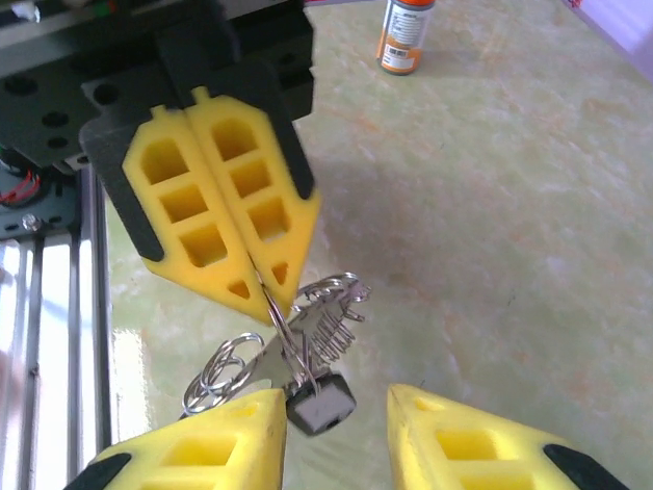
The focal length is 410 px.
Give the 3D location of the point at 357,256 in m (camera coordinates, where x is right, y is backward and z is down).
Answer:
(0.028, -0.374, 0.011)

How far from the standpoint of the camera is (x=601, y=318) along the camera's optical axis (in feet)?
1.170

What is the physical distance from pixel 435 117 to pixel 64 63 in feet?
1.446

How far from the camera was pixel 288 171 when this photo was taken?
0.112 metres

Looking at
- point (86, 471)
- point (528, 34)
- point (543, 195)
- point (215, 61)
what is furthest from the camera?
point (528, 34)

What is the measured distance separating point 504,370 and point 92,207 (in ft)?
1.306

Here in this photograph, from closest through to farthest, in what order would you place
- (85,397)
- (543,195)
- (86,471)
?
(86,471) < (85,397) < (543,195)

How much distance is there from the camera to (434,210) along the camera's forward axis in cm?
40.8

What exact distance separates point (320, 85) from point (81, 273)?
336 millimetres

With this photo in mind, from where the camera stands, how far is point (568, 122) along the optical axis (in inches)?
19.49

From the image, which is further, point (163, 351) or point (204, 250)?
point (163, 351)

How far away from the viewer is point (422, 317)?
1.135 ft

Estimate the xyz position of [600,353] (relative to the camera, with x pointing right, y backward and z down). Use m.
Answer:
(0.233, -0.340, 0.092)

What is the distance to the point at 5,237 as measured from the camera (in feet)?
1.153

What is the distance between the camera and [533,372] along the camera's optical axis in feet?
1.073

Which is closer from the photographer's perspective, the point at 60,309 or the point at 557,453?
the point at 557,453

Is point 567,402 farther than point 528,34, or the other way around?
point 528,34

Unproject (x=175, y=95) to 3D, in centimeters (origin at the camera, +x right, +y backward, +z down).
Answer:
(-4.1, -10.9, -4.0)

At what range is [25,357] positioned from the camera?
1.010 ft

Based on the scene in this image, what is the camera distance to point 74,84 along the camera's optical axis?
0.108 metres

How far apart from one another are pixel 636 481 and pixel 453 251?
217mm

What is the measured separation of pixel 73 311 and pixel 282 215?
296mm

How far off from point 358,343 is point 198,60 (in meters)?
0.264
